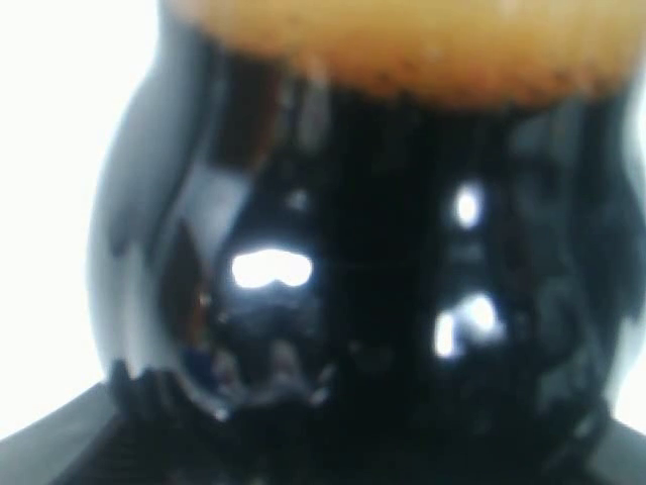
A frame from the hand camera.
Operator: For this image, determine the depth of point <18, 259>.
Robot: 24.7 centimetres
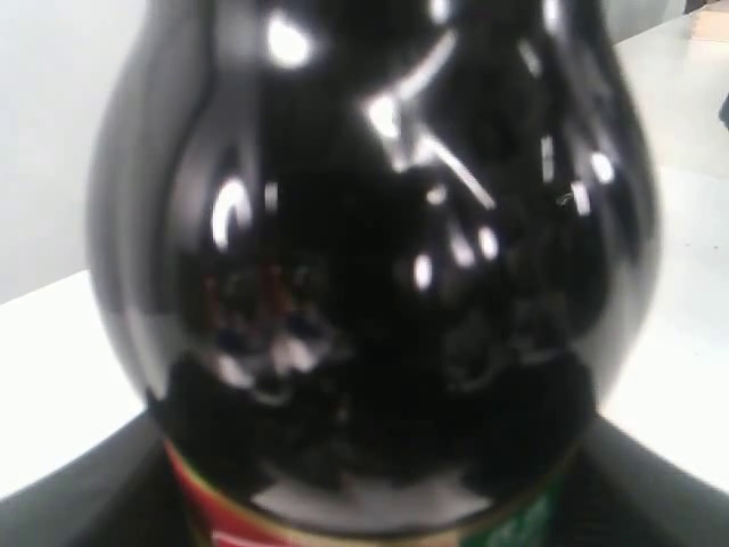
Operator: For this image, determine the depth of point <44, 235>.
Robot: 42.2 centimetres
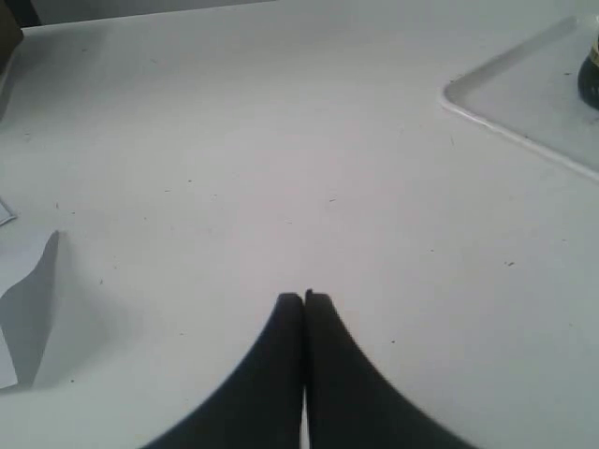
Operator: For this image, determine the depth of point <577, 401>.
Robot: 22.3 centimetres
